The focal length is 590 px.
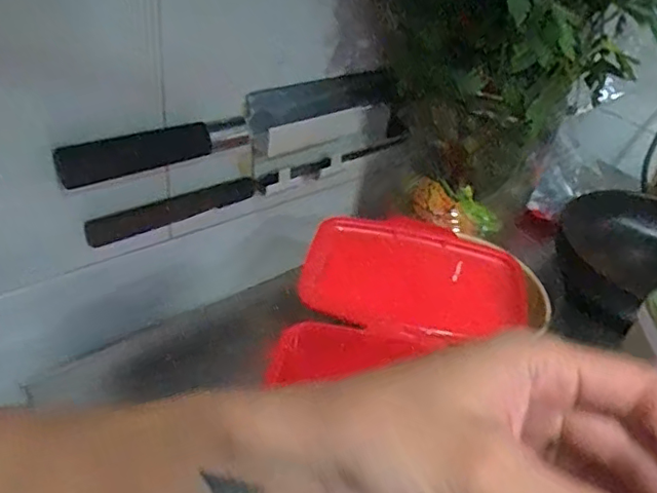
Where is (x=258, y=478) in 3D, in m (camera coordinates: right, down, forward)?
(-0.028, 0.094, 0.234)

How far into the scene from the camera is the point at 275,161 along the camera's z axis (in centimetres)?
50.2

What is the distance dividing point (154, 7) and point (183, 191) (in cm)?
17.1

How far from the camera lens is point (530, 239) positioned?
574 mm

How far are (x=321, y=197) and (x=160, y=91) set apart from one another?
19.7 cm

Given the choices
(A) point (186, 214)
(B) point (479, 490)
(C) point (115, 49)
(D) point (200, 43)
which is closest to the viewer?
(B) point (479, 490)

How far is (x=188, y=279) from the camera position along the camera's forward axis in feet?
1.670

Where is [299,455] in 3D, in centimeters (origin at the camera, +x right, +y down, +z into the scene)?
(-1.1, 7.7, 21.3)

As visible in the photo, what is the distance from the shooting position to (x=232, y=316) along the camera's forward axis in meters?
0.552

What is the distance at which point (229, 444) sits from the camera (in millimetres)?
232

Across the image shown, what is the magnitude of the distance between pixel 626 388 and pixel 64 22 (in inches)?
11.96

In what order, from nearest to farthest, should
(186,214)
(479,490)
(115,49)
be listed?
1. (479,490)
2. (115,49)
3. (186,214)

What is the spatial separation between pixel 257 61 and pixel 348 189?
0.572 ft

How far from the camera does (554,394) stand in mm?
220

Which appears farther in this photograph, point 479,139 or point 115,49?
point 479,139

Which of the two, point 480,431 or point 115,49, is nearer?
point 480,431

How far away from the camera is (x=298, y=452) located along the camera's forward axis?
0.698ft

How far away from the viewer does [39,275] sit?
1.409ft

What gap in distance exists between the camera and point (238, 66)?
0.440 m

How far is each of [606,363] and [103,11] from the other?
275 millimetres

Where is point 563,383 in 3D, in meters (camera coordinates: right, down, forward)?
(0.086, 0.051, 0.219)

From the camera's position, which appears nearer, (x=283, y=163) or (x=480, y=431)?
(x=480, y=431)

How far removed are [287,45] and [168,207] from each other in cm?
15.3
